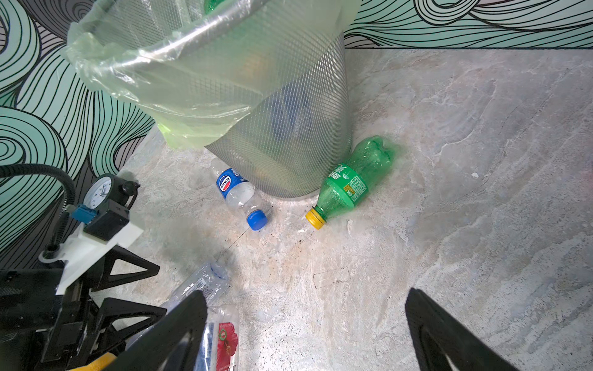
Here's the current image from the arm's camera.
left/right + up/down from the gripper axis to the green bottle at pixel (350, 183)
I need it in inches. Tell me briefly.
Go 2.6 inches right and 1.8 inches down.
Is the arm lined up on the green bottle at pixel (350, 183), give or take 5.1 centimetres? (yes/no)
no
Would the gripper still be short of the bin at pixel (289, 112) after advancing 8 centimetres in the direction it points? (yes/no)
yes
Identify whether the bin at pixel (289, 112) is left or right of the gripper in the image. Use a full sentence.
Aligning the TCP with the bin at pixel (289, 112) requires a shift to the left.
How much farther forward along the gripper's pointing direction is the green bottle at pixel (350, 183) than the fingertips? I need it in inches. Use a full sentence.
For the fingertips to be even with the green bottle at pixel (350, 183), the arm must advance 7.9 inches.
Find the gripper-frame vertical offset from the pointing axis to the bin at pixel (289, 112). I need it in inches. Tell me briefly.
Move the gripper 2.0 inches up.
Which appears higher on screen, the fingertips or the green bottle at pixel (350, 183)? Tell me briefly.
The green bottle at pixel (350, 183) is higher in the photo.
